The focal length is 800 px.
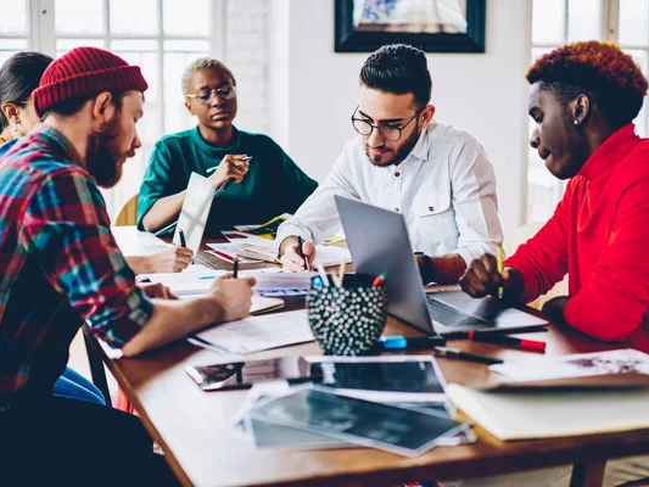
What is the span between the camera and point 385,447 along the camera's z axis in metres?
0.88

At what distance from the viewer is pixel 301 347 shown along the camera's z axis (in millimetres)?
1290

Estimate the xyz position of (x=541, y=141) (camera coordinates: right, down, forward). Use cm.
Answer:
(45, -21, 167)

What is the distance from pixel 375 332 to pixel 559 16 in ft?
12.9

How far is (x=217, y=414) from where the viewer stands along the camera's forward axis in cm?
100

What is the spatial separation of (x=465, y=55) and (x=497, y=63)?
0.62 ft

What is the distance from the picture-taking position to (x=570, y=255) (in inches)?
69.1

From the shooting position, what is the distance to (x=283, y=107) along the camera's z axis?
417 cm

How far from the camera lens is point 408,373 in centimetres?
112

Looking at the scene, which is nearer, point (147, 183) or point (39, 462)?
point (39, 462)

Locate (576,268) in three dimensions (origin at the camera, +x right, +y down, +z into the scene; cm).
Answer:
(55, 5, 174)

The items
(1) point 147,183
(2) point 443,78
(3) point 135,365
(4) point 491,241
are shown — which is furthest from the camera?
(2) point 443,78

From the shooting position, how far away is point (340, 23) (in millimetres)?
4106

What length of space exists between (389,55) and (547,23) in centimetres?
281

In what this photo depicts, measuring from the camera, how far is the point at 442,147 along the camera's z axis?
2.29 m

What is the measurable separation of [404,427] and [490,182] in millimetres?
1423

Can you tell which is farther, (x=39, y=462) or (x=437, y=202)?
(x=437, y=202)

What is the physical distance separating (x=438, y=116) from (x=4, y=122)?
8.16 ft

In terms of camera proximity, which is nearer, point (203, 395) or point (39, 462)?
point (203, 395)

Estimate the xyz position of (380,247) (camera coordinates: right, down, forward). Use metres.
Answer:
(0.10, 0.01, 1.39)

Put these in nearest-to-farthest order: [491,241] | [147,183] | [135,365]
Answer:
1. [135,365]
2. [491,241]
3. [147,183]

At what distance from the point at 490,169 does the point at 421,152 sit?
0.65ft

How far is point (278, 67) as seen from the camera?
4.22 meters
